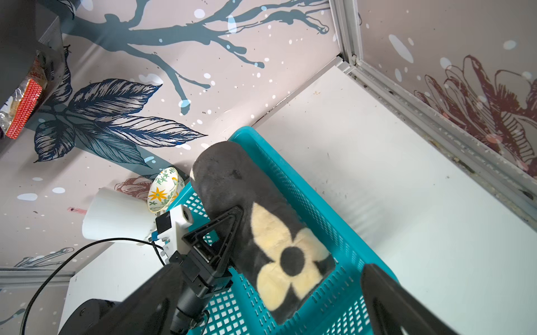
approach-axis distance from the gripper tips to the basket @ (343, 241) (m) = 0.108
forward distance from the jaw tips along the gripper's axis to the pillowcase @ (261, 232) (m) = 0.118
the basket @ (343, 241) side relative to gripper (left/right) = right
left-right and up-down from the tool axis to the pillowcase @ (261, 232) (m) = 0.009 left, 0.091 down
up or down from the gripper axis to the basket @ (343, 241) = down
